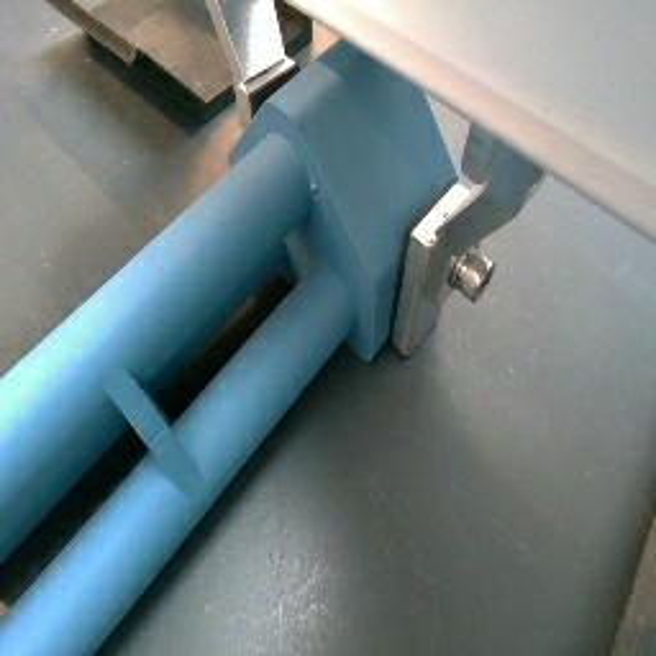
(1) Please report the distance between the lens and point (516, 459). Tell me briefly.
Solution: Roughly 0.116 m.
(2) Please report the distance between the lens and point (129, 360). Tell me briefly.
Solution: Roughly 0.084 m.
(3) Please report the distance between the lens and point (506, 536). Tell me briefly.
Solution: Roughly 0.107 m.
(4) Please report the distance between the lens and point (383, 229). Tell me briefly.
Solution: Roughly 0.117 m.
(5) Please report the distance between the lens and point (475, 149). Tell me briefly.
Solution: Roughly 0.095 m.
